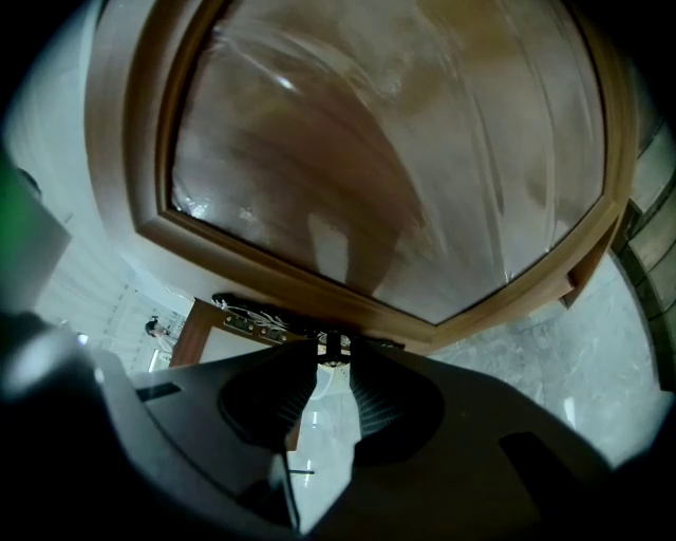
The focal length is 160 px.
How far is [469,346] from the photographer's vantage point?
0.36 m

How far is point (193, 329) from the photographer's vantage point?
0.23 meters

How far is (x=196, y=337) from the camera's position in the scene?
22.9 centimetres

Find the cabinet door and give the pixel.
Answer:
[392,159]

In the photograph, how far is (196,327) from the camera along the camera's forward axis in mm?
236

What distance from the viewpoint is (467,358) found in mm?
353
